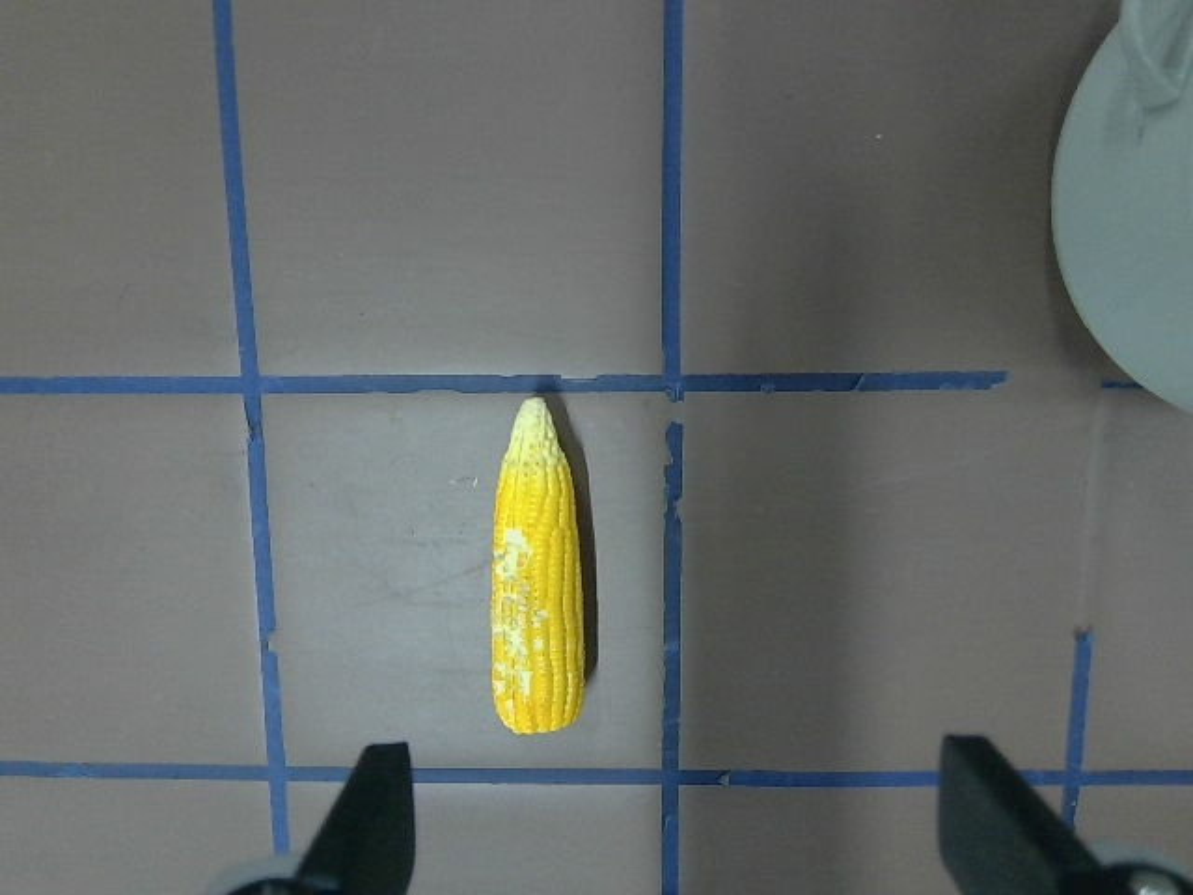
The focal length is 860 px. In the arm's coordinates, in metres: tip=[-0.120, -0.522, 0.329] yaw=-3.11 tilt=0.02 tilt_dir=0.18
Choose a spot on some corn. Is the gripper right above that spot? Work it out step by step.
Corn: pixel (537, 580)
Where the gripper would land: (638, 483)
Error right in the image ≈ -0.054 m
Error up in the image ≈ -0.044 m
Image right, in the arm's axes = (cos(yaw), sin(yaw)) = (cos(-3.11), sin(-3.11)) = (-1.000, -0.032)
Image up, in the arm's axes = (-sin(yaw), cos(yaw)) = (0.032, -1.000)
Move = error right × image right + error up × image up = -0.054 × (-1.000, -0.032) + (-0.044) × (0.032, -1.000) = (0.053, 0.046) m
Target = tip + move = (-0.120, -0.522) + (0.053, 0.046) = (-0.067, -0.476) m
Length of the move = √(0.053² + 0.046²) = 0.070 m
Lined up (within 0.02 m)? 0.070 ≥ 0.02, so no
